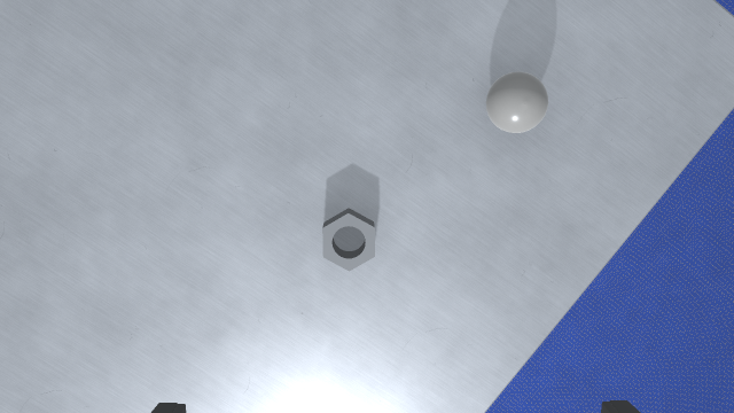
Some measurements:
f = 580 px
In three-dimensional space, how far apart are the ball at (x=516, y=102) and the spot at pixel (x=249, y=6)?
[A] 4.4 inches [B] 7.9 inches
[B] 7.9 inches
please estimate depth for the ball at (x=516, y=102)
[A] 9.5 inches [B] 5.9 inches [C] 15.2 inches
[C] 15.2 inches
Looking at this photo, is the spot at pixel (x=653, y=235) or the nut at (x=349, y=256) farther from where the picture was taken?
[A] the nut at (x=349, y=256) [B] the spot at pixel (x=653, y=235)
[B] the spot at pixel (x=653, y=235)
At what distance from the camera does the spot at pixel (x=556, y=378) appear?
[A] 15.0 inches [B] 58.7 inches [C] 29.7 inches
[B] 58.7 inches
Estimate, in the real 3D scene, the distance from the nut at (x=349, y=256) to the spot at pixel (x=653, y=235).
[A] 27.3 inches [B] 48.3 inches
[B] 48.3 inches
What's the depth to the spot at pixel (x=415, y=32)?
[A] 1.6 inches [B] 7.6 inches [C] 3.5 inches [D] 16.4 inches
[D] 16.4 inches
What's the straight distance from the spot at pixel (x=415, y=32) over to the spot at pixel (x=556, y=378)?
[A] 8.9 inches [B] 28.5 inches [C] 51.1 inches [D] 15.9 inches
[C] 51.1 inches
